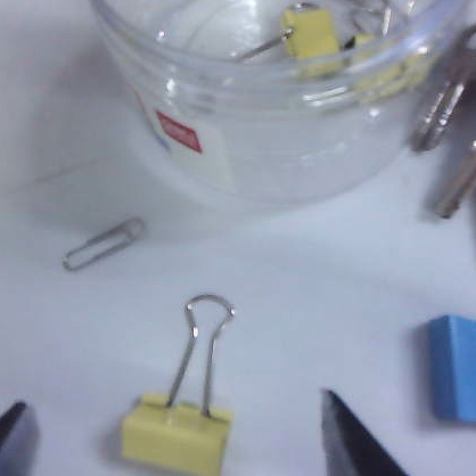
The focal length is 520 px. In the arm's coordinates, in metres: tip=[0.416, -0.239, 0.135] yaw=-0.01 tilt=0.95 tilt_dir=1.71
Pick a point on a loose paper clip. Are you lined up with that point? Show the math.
Loose paper clip: pixel (103, 244)
Where the gripper would land if lowered vertically: (223, 421)
Error right in the image ≈ -0.041 m
Error up in the image ≈ 0.052 m
Image right, in the arm's axes = (cos(yaw), sin(yaw)) = (cos(-0.01), sin(-0.01)) = (1.000, -0.010)
Image up, in the arm's axes = (-sin(yaw), cos(yaw)) = (0.010, 1.000)
Move = error right * image right + error up * image up = -0.041 * (1.000, -0.010) + 0.052 * (0.010, 1.000) = (-0.040, 0.052) m
Goal = tip + move = (0.416, -0.239) + (-0.040, 0.052) = (0.376, -0.187) m
Length of the move = sqrt((-0.040)^2 + 0.052^2) = 0.066 m
Lined up (within 0.02 m)? 0.066 >= 0.02, so no
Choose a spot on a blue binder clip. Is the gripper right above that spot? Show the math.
Blue binder clip: pixel (467, 368)
Where the gripper would land if lowered vertically: (223, 421)
Error right in the image ≈ 0.063 m
Error up in the image ≈ 0.014 m
Image right, in the arm's axes = (cos(yaw), sin(yaw)) = (cos(-0.01), sin(-0.01)) = (1.000, -0.010)
Image up, in the arm's axes = (-sin(yaw), cos(yaw)) = (0.010, 1.000)
Move = error right * image right + error up * image up = 0.063 * (1.000, -0.010) + 0.014 * (0.010, 1.000) = (0.063, 0.013) m
Goal = tip + move = (0.416, -0.239) + (0.063, 0.013) = (0.479, -0.226) m
Length of the move = sqrt(0.063^2 + 0.013^2) = 0.064 m
Lined up (within 0.02 m)? 0.064 >= 0.02, so no
